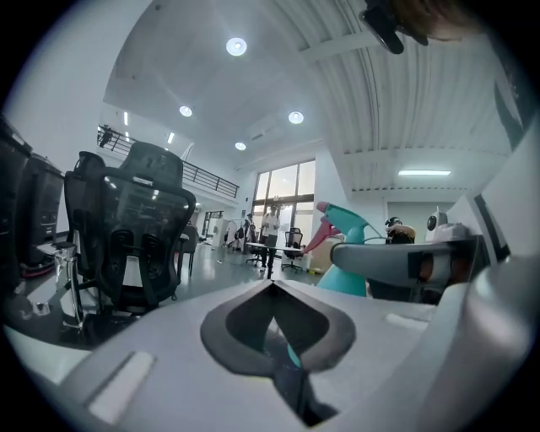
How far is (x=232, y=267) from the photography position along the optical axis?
9.549 ft

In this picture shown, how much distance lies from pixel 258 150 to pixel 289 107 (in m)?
2.614

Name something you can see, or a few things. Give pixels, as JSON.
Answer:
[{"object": "spray bottle", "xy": [348, 220]}]

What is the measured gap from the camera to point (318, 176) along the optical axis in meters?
4.354

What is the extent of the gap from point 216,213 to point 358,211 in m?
6.267

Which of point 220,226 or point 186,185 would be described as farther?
point 220,226

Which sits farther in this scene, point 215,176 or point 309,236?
point 215,176

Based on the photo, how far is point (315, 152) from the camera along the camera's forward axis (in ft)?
15.060

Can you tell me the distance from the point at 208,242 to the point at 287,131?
5.962m

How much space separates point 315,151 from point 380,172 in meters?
2.824

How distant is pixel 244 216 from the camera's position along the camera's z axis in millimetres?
6077

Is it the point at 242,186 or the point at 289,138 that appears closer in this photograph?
the point at 289,138

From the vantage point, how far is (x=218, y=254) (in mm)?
4057

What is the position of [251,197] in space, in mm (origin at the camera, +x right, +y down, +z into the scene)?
(-991, -927, 6184)

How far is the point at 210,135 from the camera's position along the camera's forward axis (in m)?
4.840

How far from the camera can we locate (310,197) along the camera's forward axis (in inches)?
179.44

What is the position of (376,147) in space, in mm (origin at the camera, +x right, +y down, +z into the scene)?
(1880, -1239, 1714)

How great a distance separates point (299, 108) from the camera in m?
3.328
